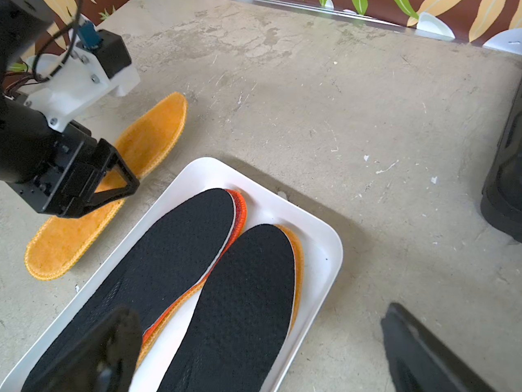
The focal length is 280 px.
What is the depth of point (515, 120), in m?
0.26
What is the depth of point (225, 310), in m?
0.24
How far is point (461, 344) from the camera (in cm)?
22.0
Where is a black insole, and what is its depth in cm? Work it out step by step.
Pixel: (237, 331)
Edges: (195, 310), (280, 348)
Size in the image = √((280 − 195)² + (348 − 310)²) = 93 px
Real size ≈ 7.8 cm
Distance = focal length × real size / size in the image = 280 × 7.8 / 93 = 23.5 cm
